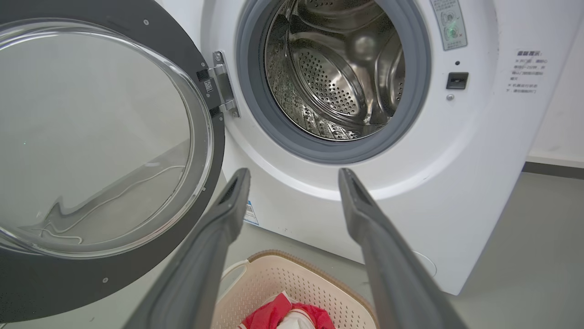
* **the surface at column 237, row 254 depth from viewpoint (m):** 0.70
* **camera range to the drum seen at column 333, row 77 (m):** 0.75
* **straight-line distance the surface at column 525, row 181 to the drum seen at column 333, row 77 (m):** 0.77
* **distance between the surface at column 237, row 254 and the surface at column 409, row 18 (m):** 0.71
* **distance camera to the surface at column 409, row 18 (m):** 0.28
